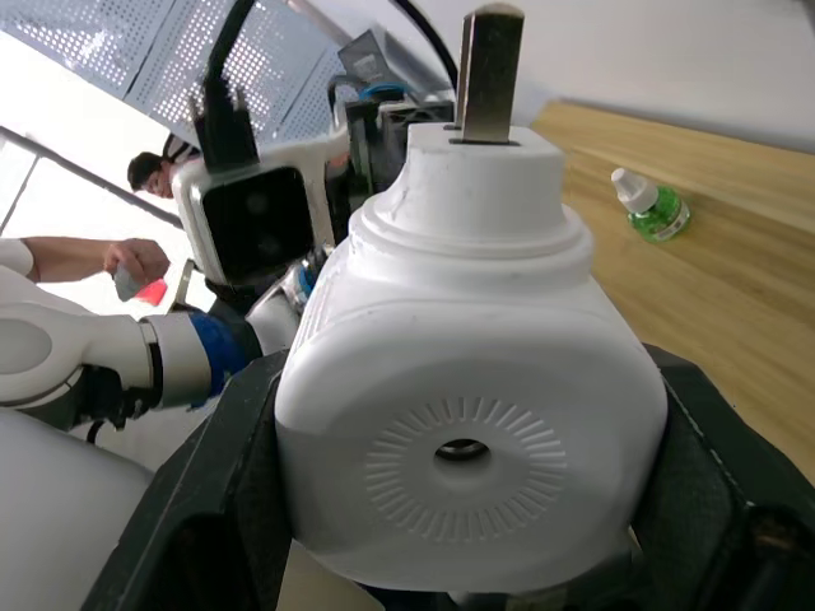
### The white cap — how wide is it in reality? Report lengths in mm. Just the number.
28

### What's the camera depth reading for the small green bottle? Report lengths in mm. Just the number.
461

